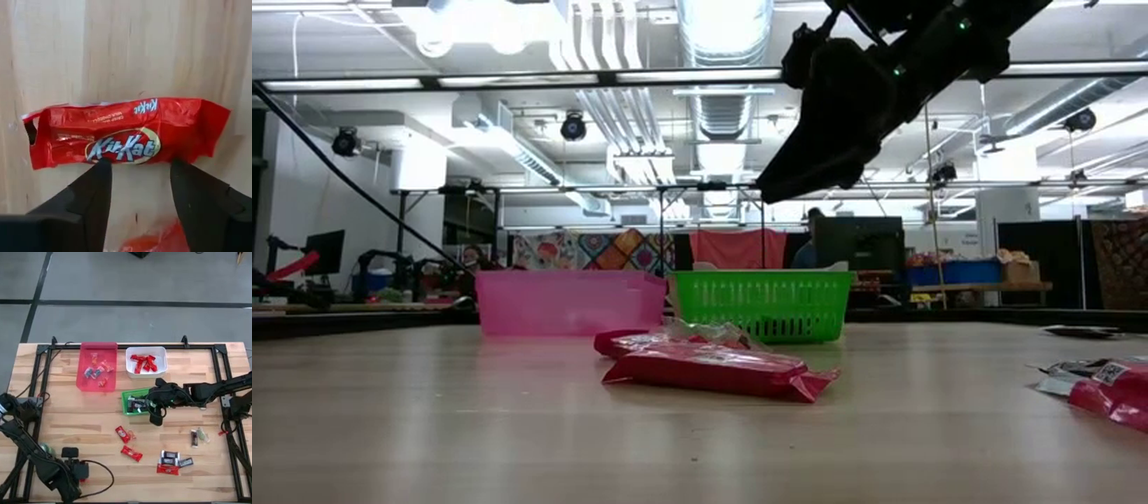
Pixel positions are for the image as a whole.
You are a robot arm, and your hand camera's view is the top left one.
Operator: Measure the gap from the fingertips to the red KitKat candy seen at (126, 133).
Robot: 2.1cm
